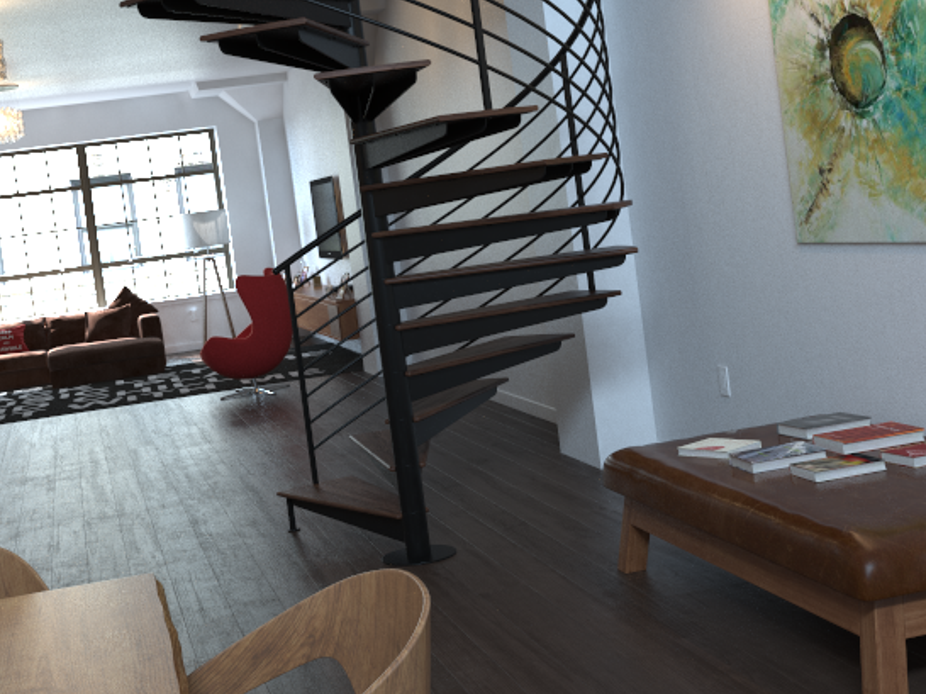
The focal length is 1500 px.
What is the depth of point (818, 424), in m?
5.07
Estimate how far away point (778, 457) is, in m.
4.65
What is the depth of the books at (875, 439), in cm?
477.8
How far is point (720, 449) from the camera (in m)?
4.96
